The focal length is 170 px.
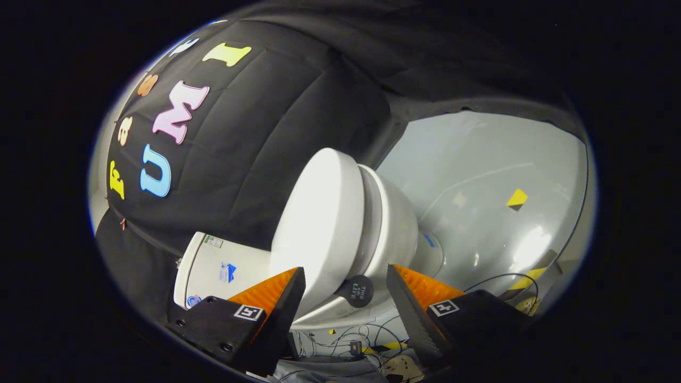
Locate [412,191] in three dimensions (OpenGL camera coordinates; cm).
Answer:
(21.6, 2.7, -53.0)

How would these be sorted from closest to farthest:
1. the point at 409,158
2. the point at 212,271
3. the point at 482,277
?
the point at 482,277
the point at 212,271
the point at 409,158

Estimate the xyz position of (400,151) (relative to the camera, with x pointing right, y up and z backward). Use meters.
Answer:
(0.226, 0.221, -0.662)

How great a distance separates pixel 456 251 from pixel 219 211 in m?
0.95

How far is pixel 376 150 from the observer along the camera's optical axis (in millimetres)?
754

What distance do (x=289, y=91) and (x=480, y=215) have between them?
782 millimetres

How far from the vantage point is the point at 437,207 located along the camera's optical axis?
1.396ft

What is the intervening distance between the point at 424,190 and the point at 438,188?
5.0 centimetres

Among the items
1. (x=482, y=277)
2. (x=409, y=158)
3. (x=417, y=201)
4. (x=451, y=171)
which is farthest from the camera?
(x=409, y=158)

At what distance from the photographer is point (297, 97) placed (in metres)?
0.56

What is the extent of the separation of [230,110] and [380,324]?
3.184 feet

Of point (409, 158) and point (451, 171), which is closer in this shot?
point (451, 171)

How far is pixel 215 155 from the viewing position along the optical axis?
0.58 metres

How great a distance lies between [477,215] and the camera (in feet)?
1.03

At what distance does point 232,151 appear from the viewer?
59.4 centimetres

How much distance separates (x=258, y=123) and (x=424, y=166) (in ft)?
2.11

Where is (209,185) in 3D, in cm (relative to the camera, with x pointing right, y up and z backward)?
(-62.7, 6.7, -62.8)

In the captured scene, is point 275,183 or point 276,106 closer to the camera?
point 276,106

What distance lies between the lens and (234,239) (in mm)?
794

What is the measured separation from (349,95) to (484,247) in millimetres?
754

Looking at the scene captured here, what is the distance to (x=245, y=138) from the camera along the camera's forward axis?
58.4cm

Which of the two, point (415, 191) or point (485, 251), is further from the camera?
point (415, 191)

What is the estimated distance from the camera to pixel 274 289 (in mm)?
101
